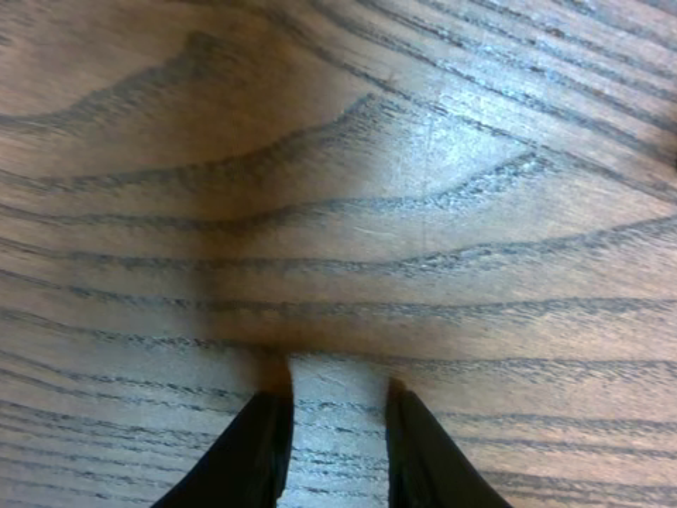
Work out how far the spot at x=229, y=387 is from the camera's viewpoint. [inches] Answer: Maybe 3.7 in.
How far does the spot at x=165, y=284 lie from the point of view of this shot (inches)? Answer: Looks like 3.5 in.
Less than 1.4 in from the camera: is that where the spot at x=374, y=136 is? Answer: No
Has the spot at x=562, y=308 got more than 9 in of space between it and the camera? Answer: No
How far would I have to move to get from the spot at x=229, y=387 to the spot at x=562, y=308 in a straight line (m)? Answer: It comes to 0.070 m.
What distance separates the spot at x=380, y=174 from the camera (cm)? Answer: The spot at x=380, y=174 sits about 8.4 cm away.
